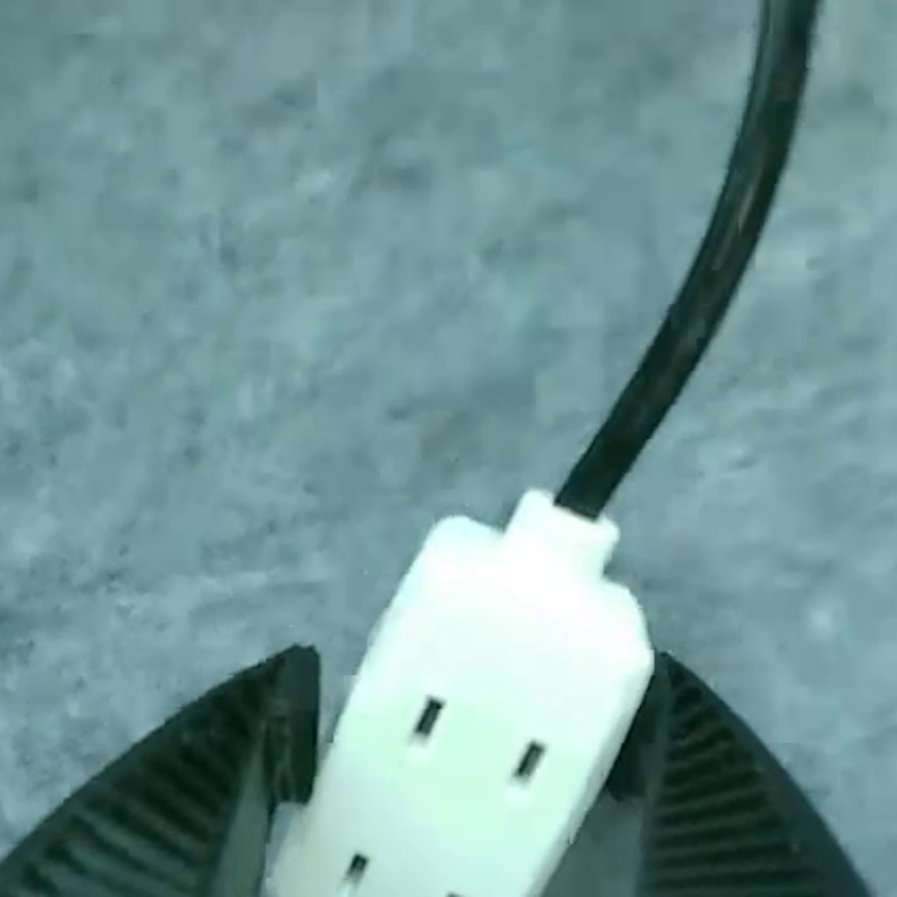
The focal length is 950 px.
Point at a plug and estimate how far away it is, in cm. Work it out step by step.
Position in the image: (501, 684)
Endpoints: (357, 675), (603, 783)
Size in pixels = sqrt((603 - 357)^2 + (783 - 675)^2) = 269 px
Real size ≈ 3.0 cm
Distance from the camera = focal length * real size / size in pixels = 950 * 3.0 / 269 = 10.6 cm
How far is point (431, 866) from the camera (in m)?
0.109
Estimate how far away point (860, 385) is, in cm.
11.8
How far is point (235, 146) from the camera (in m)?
0.135
